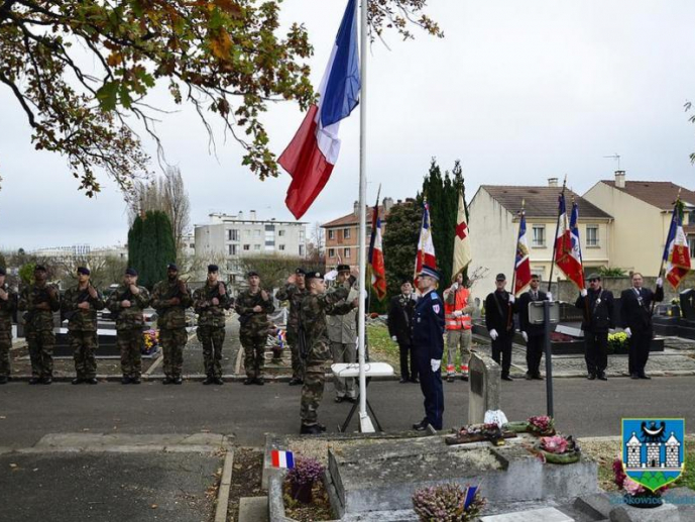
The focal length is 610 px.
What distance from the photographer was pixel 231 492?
20.0 ft

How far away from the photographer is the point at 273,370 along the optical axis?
42.5ft

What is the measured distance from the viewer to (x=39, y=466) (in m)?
6.58

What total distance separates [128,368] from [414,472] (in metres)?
7.75

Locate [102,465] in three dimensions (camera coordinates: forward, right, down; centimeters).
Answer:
(661, -266, 223)

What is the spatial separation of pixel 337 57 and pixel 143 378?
286 inches

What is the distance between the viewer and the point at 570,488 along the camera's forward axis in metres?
5.33

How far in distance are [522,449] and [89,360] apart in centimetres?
839

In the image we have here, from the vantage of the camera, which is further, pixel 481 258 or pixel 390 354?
pixel 481 258

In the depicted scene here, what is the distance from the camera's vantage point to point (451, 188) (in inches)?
1334

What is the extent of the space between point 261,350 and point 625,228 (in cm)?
3962

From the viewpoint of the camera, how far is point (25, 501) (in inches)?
223

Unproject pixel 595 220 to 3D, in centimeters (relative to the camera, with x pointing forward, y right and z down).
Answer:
(4513, 1802, -293)

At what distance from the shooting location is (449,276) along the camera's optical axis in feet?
109

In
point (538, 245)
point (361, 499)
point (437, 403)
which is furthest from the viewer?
point (538, 245)

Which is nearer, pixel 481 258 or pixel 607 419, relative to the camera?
pixel 607 419

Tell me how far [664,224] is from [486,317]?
115ft

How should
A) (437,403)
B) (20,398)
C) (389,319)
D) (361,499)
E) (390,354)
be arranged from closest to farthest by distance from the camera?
(361,499) < (437,403) < (20,398) < (389,319) < (390,354)

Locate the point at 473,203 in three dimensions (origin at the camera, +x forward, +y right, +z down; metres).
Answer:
(47.55, 9.69, -4.42)

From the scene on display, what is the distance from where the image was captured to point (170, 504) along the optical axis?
5698 mm

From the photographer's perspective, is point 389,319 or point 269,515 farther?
point 389,319

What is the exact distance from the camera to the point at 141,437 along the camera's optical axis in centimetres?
768

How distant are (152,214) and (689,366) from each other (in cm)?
4018
